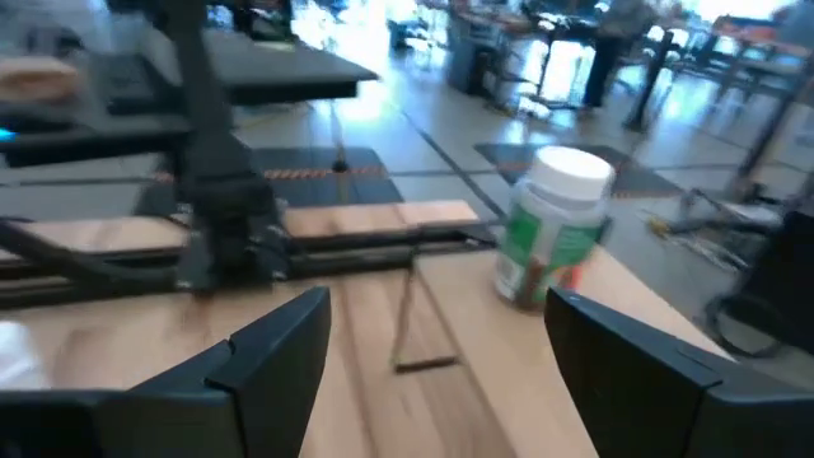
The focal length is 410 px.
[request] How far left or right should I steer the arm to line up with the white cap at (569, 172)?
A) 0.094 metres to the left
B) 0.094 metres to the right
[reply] B
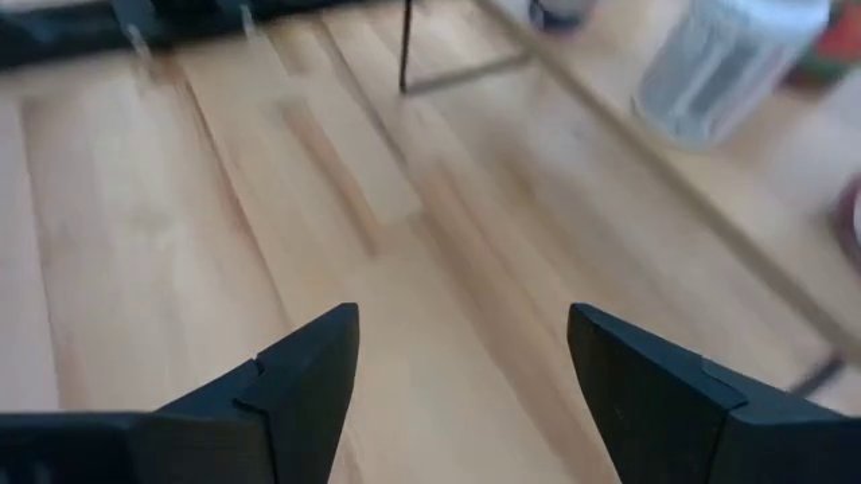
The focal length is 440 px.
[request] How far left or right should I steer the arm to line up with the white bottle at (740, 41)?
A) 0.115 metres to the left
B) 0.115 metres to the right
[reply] B
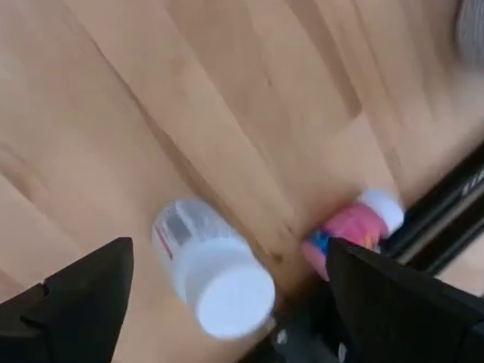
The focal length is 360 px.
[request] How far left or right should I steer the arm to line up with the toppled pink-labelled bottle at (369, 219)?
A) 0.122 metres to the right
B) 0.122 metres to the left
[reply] A
